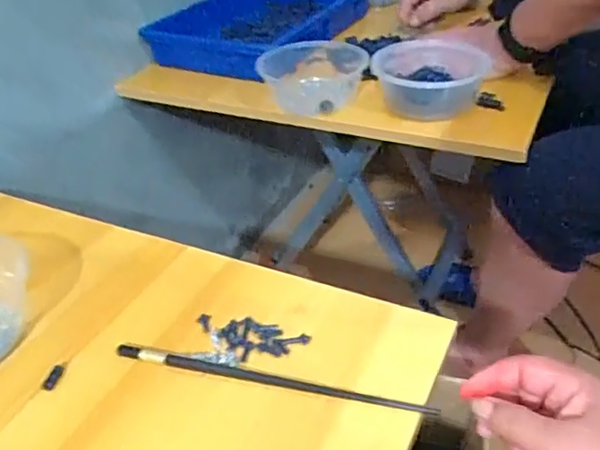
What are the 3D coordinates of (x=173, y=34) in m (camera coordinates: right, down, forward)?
(-0.178, -0.268, 0.824)

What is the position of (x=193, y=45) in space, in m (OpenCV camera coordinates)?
(-0.152, -0.257, 0.836)

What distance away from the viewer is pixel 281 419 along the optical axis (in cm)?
40.3

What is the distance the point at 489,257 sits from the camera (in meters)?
1.08

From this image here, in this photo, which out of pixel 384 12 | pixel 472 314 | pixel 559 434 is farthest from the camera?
pixel 472 314

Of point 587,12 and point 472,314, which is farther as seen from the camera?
point 472,314

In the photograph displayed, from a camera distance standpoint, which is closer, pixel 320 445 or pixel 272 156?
pixel 320 445

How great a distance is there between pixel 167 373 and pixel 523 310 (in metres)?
0.85

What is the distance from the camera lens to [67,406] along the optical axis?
405 millimetres

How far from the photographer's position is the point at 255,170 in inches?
48.36

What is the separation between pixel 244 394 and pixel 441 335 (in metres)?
0.15

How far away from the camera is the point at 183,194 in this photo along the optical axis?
1.16 meters

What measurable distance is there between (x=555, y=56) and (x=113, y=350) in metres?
0.60

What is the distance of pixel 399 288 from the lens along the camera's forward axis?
1.23m

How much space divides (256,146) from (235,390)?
2.744 feet

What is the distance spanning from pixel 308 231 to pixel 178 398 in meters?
0.94

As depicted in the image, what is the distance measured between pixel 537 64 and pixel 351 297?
44.6 cm

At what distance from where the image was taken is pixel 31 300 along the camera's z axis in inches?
19.21

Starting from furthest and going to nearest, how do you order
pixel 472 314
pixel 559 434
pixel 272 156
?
pixel 272 156
pixel 472 314
pixel 559 434

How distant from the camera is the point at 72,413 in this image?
40.2 cm

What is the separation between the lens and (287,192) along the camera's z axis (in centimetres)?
129.4

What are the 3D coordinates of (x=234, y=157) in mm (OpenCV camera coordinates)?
(-132, -135, 1172)
